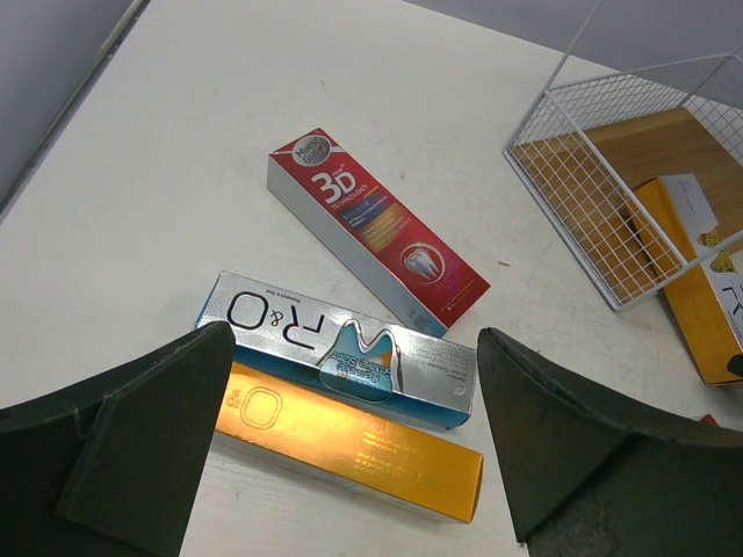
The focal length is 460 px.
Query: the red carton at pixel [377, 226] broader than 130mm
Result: no
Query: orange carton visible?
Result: yes
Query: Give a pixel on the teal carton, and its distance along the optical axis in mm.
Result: [279, 331], 292mm
